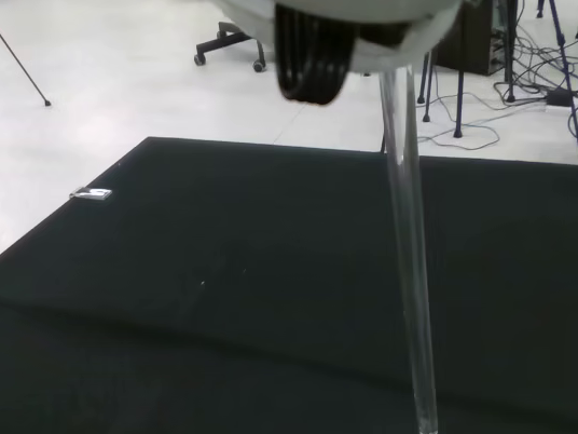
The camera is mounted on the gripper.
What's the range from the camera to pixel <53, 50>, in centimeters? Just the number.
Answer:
394.2
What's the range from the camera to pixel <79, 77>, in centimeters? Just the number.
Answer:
349.4
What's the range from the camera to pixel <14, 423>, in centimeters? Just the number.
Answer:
46.1
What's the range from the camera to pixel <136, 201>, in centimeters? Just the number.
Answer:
72.1
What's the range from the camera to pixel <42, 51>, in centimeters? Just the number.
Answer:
394.5
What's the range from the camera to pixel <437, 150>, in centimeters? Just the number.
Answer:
240.3
